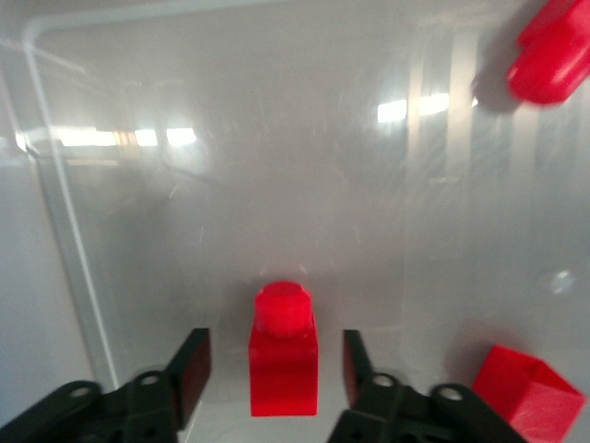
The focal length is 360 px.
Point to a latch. No latch visible
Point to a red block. x=283, y=349
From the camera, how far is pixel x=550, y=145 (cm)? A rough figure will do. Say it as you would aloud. Seventeen centimetres
